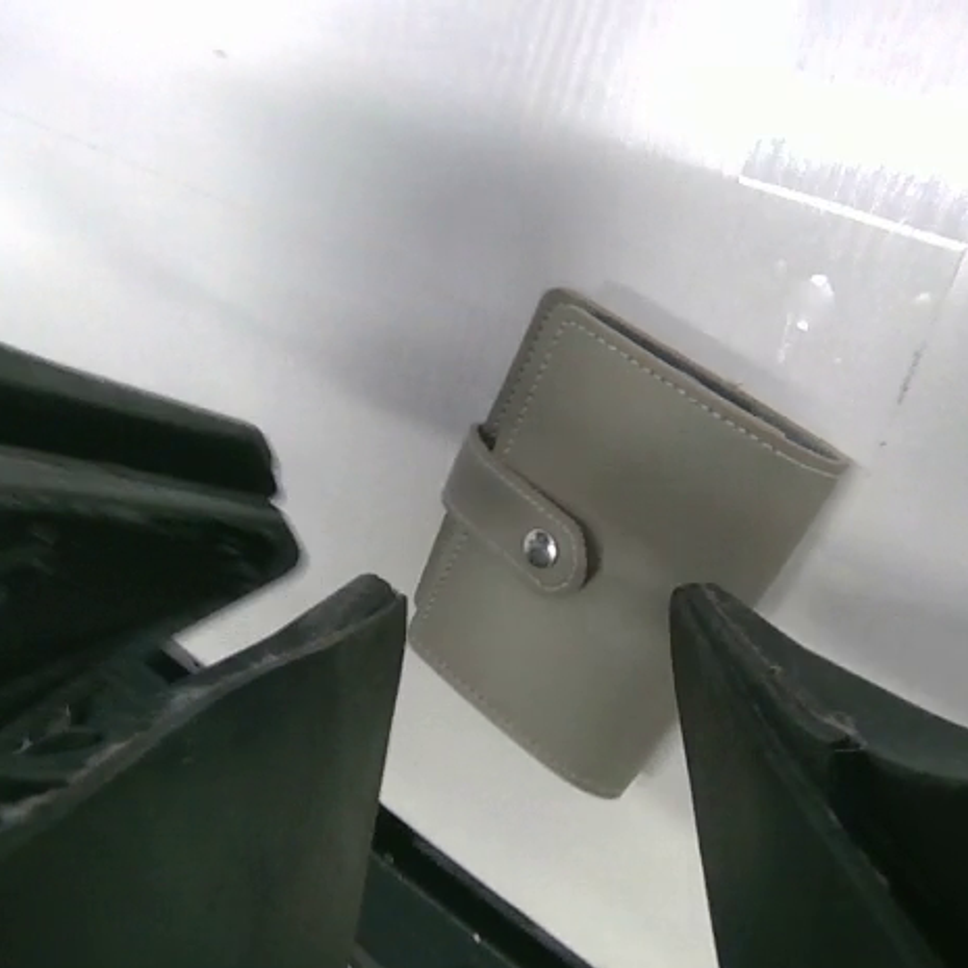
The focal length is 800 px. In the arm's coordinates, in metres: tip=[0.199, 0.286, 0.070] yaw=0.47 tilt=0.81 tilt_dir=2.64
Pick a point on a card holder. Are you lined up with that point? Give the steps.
Card holder: at (621, 477)
Going straight down, the gripper lands at: (641, 546)
Gap right in the image ≈ -0.006 m
Gap up in the image ≈ 0.015 m
Image right, in the arm's axes = (cos(yaw), sin(yaw)) = (cos(0.47), sin(0.47)) = (0.892, 0.453)
Image up, in the arm's axes = (-sin(yaw), cos(yaw)) = (-0.453, 0.892)
Move = gap right * image right + gap up * image up = -0.006 * (0.892, 0.453) + 0.015 * (-0.453, 0.892) = (-0.012, 0.011) m
Goal = tip + move = (0.199, 0.286) + (-0.012, 0.011) = (0.187, 0.297) m
Length of the move = sqrt((-0.012)^2 + 0.011^2) = 0.016 m
Lined up (within 0.02 m)? 0.016 < 0.02, so yes
